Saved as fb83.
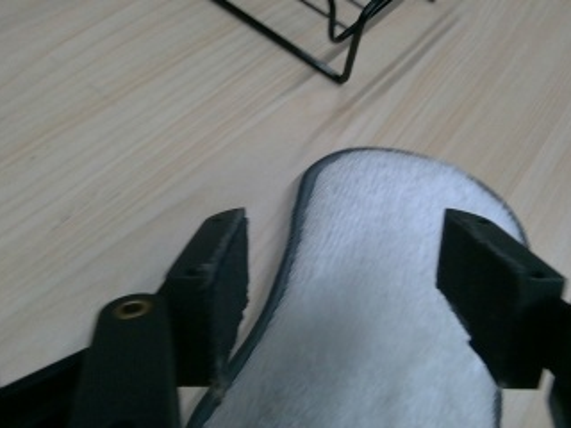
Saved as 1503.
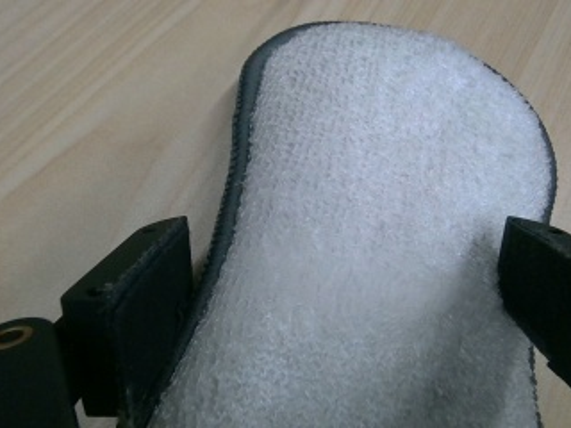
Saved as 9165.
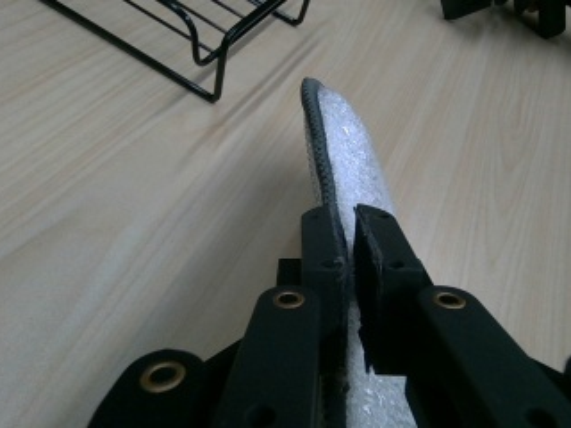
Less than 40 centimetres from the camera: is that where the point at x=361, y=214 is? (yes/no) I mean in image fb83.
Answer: Yes.
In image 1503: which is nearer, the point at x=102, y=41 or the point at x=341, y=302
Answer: The point at x=341, y=302.
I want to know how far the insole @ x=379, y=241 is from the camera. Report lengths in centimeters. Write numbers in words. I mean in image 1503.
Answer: Nine centimetres.
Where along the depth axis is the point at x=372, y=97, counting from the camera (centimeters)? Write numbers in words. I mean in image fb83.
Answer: Twenty centimetres.
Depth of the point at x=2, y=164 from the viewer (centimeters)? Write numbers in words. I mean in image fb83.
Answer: Sixteen centimetres.
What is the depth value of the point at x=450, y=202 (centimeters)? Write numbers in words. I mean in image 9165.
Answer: Twenty-three centimetres.
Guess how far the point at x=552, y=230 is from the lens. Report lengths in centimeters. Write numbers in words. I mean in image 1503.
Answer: Eight centimetres.
